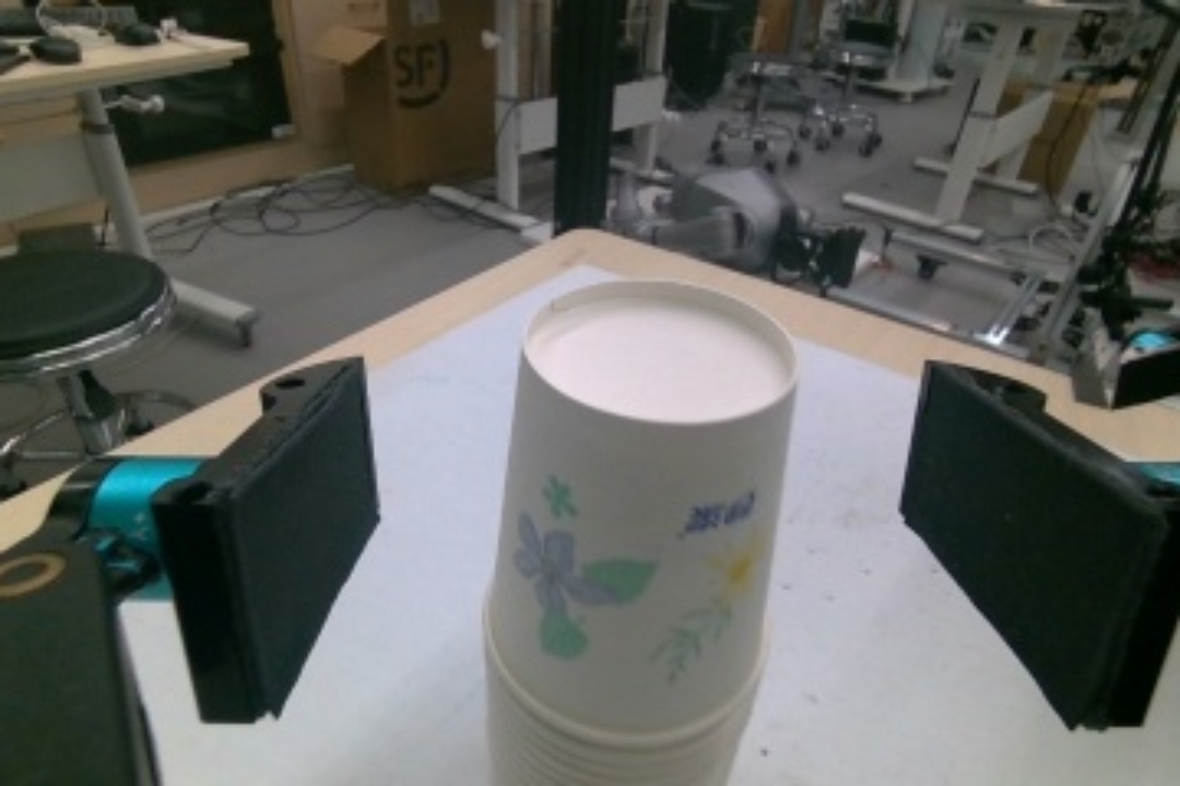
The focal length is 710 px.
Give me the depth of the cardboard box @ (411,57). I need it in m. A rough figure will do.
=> Around 2.3 m.
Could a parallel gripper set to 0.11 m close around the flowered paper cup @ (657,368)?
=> Yep.
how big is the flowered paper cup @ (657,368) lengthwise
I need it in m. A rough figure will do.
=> Around 0.1 m.
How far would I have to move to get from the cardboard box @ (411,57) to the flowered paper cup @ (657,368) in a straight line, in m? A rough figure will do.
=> Around 2.5 m.
